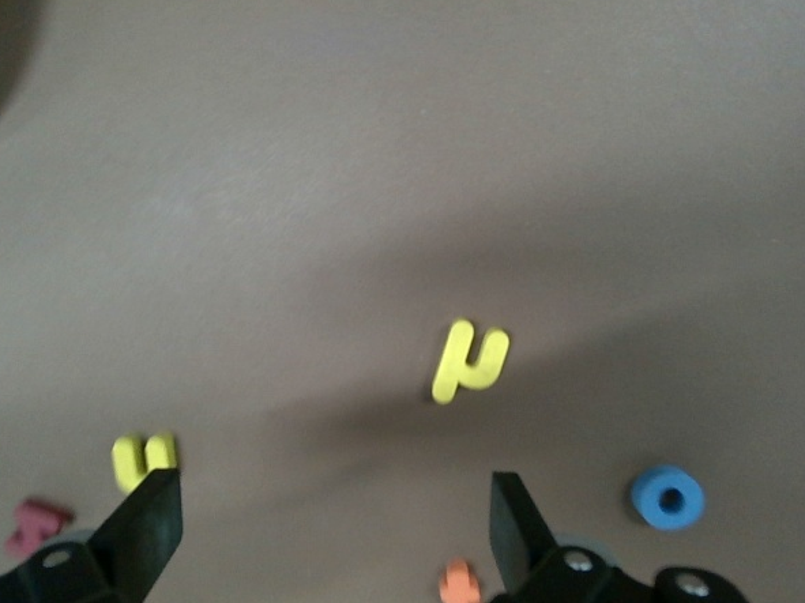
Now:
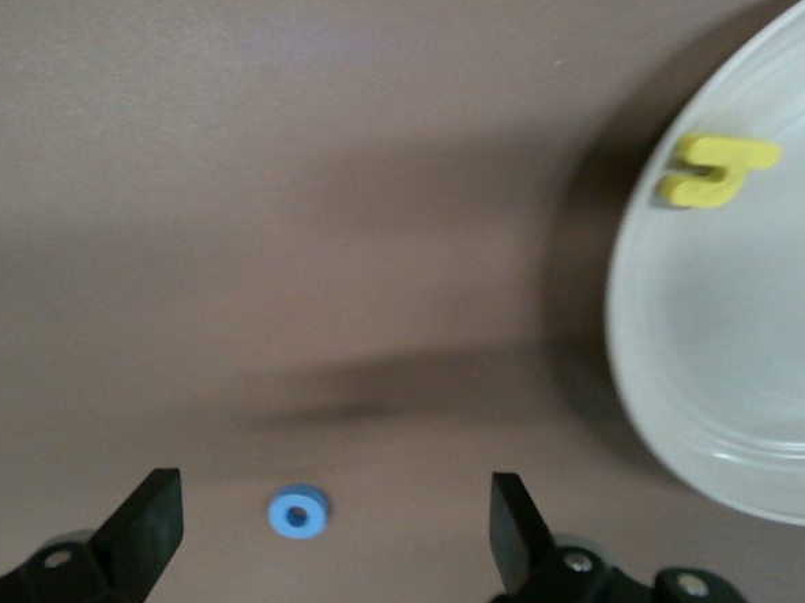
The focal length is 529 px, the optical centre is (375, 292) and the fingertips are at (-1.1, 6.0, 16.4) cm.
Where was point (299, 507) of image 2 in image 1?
[670, 488]
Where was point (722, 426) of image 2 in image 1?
out of view
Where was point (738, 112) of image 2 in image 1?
out of view
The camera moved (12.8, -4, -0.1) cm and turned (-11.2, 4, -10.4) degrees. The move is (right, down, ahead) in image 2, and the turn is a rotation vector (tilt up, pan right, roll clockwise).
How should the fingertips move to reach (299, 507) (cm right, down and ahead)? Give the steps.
In image 1: (670, 488)
Lens distortion: small
With the camera's turn undone = (670, 488) rotated by (11.2, -4, 10.4) degrees = (581, 415)
Parallax in x = 581 − 299 = 282 px
Pixels from centre = 581 − 375 = 206 px
Depth = (focal length × move right − pixels from centre × move ahead) / parallax = (529 × 12.8 − 206 × (-0.1)) / 282 = (6771.2 − (-20.6)) / 282 = 6791.8 / 282 = 24.1 cm
Right of the camera = (x − centre x) × depth / focal length = (299 − 375) × 24.1 / 529 = -3.5 cm
Down from the camera = (y − centre y) × depth / focal length = (507 − 292) × 24.1 / 529 = 9.8 cm
From the fingertips = (right, down, depth) − fingertips = (-3.5, 9.8, 24.1) − (-1.1, 6.0, 16.4) = (-2.4, 3.8, 7.7) cm
Is that point where the fingertips would close? no
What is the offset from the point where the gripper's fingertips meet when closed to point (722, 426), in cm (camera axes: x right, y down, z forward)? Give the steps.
In image 1: out of view, so can't triangulate
Depth by eye ≈ 20.8 cm
Right of the camera ≈ 13.8 cm
Down from the camera ≈ 5.4 cm
From the fingertips = (right, down, depth) − fingertips = (13.8, 5.4, 20.8) − (-1.1, 6.0, 16.4) = (14.9, -0.6, 4.4) cm
Is that point where the fingertips would close? no
